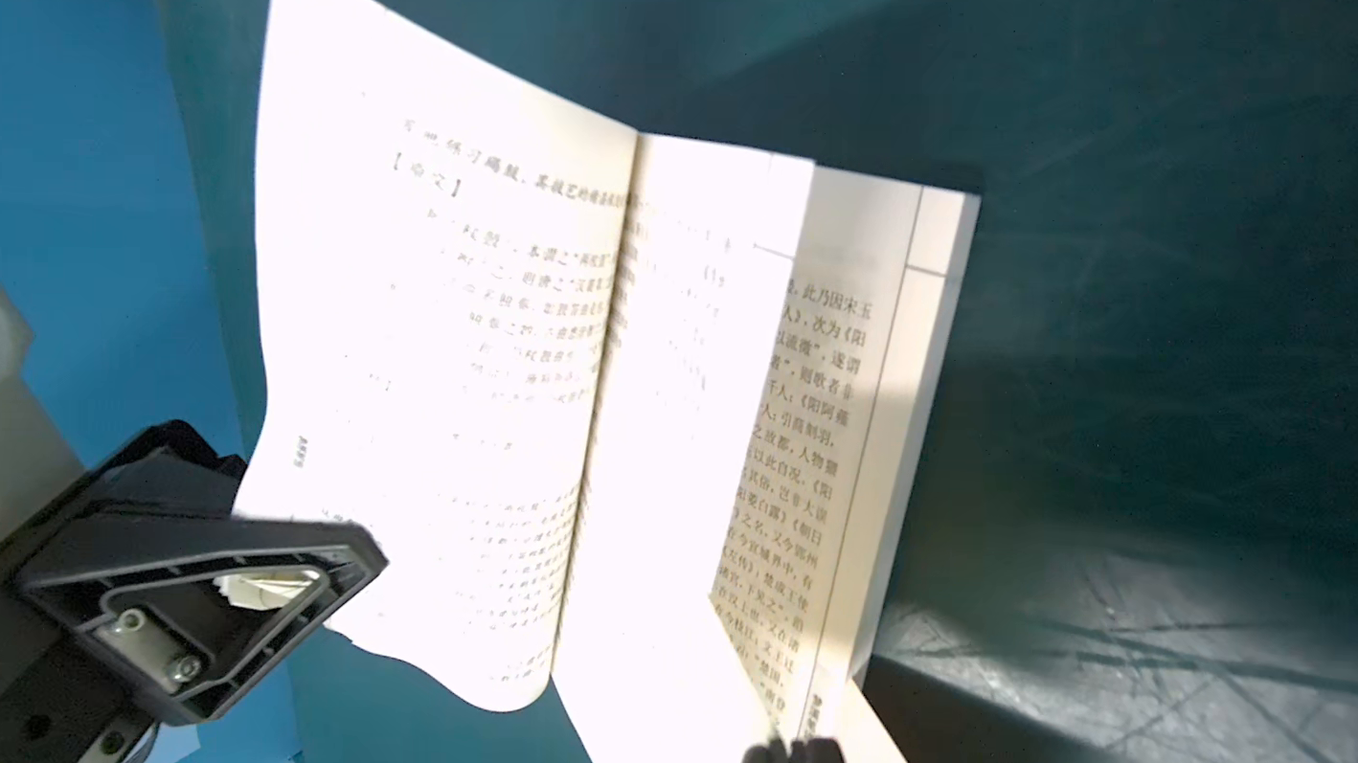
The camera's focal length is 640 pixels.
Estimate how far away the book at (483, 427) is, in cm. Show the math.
Real size ≈ 16.3 cm
Endpoints: (263, 350), (888, 569)
Size in pixels = √((888 - 263)² + (569 - 350)²) = 662 px
Depth = focal length × real size / size in pixels = 640 × 16.3 / 662 = 15.8 cm
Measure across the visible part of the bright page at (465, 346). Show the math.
Real size ≈ 8.2 cm
Endpoints: (260, 314), (598, 367)
Size in pixels = √((598 - 260)² + (367 - 314)²) = 342 px
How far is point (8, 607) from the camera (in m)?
0.170
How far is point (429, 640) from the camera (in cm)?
20.0
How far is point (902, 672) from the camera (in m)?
0.152
